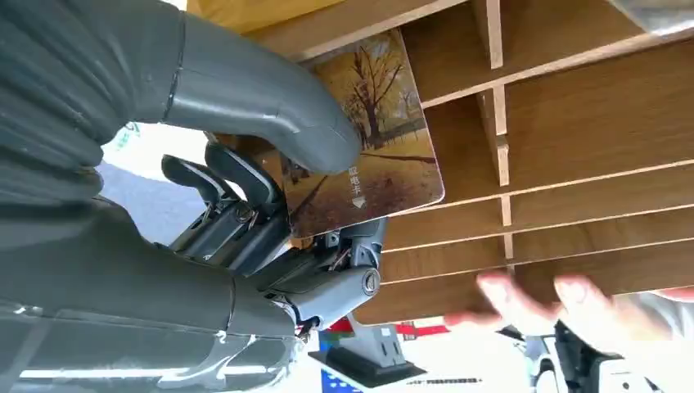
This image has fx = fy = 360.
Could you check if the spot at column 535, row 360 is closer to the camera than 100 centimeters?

no

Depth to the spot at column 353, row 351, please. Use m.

Estimated at 1.370 meters.

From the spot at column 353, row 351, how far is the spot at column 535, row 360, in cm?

Close to 97.3 centimeters.

